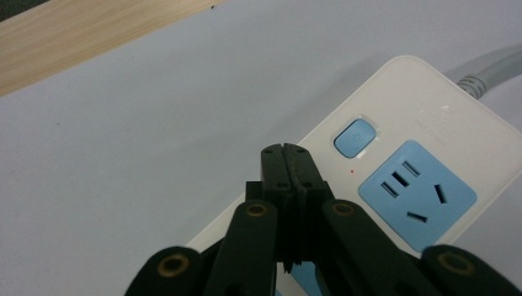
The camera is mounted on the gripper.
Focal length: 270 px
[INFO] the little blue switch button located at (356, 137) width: 12 millimeters
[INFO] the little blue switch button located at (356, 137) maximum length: 18 millimeters
